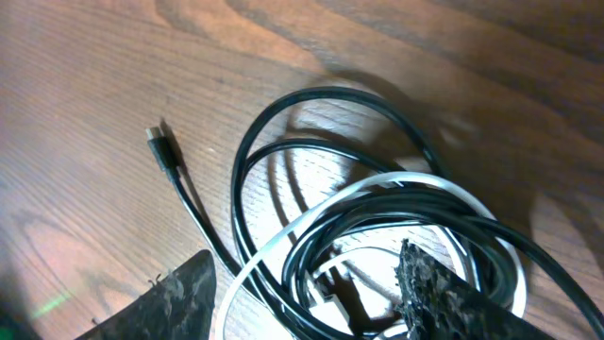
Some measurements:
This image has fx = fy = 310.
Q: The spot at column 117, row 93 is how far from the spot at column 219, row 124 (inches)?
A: They're about 3.0in apart.
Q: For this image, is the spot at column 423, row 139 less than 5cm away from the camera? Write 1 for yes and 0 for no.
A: 0
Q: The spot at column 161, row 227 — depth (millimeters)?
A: Its depth is about 192mm.
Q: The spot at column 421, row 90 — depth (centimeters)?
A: Its depth is about 10.7cm.
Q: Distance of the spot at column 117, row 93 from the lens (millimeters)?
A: Looks like 179mm.
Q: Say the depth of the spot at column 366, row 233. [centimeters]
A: Close to 12.9cm.
